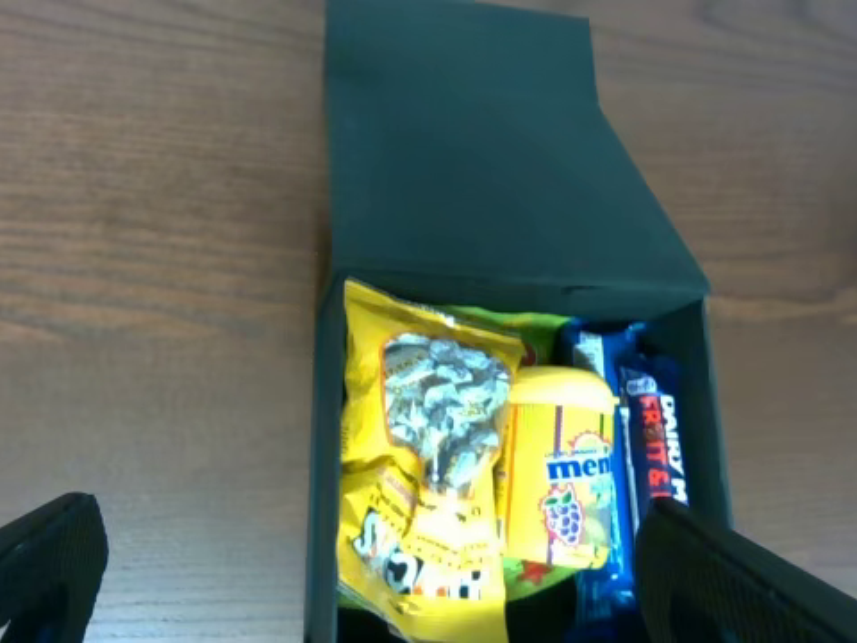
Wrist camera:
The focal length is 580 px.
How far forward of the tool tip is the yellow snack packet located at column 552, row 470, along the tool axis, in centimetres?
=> 14.4
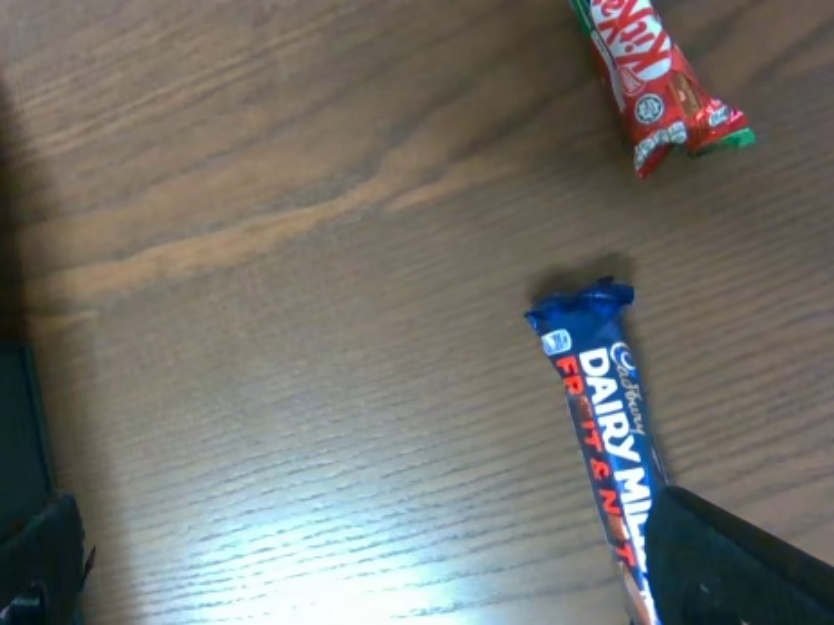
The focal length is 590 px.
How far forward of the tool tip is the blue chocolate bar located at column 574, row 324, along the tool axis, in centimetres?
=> 11.7
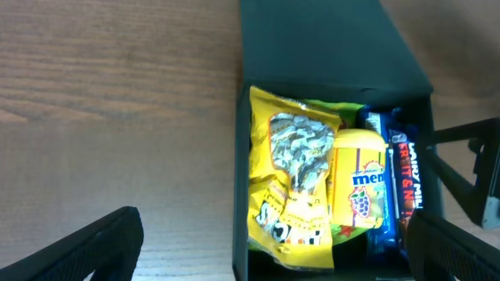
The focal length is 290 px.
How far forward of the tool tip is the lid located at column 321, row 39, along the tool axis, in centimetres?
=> 25.4
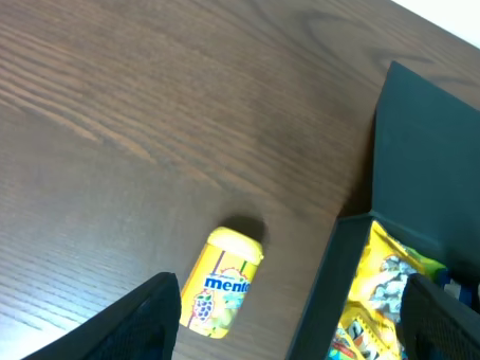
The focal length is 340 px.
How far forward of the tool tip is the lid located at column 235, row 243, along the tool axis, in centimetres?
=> 18.5
